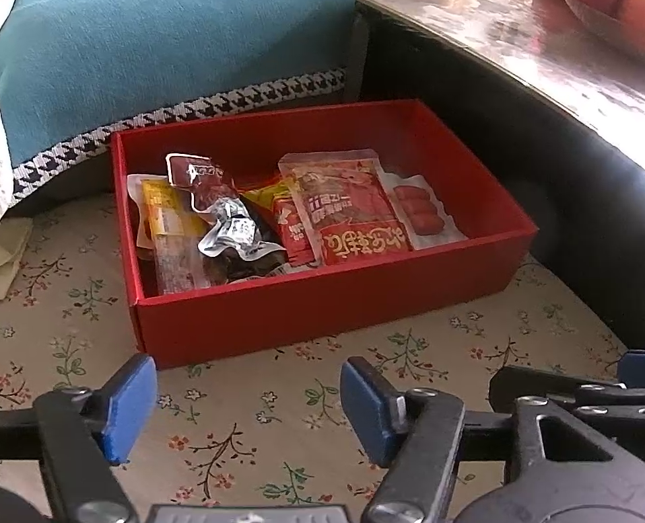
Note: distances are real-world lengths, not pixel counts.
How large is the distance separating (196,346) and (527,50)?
390 millimetres

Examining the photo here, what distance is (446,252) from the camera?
322 mm

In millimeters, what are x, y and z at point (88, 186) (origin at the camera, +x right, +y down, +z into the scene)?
(-205, -67, 406)

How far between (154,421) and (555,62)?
1.481 feet

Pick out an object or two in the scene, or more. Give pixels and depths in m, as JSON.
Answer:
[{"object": "crumpled silver packet", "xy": [237, 234], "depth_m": 0.322}, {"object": "teal cover", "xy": [176, 4], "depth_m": 0.370}, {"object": "flowered cloth", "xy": [244, 455], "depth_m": 0.279}, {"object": "yellow packet", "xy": [163, 214], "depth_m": 0.326}, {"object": "red box", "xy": [332, 314], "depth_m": 0.328}, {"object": "dark red pouch", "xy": [200, 179], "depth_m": 0.350}]

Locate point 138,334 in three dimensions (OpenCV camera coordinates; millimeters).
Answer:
(-106, 43, 276)

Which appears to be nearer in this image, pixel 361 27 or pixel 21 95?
pixel 21 95

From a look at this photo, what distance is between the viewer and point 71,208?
40.2 centimetres

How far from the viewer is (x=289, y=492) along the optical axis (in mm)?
269

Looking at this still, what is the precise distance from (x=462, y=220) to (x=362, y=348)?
0.156m

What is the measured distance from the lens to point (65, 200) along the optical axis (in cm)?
40.8

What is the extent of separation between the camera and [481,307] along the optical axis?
387mm

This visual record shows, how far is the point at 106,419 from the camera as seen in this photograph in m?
0.089

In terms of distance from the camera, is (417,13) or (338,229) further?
(417,13)

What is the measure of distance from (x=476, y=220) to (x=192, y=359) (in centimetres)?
25.3

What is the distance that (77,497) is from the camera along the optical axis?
2.36 inches

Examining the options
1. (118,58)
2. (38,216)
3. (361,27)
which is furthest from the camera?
(361,27)

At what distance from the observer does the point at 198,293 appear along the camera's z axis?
26.8 centimetres
